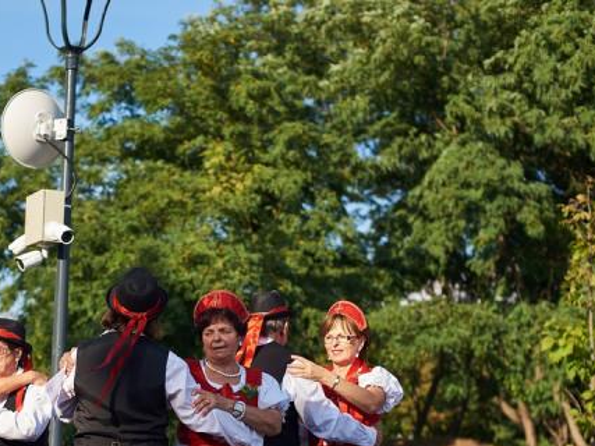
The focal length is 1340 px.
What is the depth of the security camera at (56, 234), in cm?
843.0
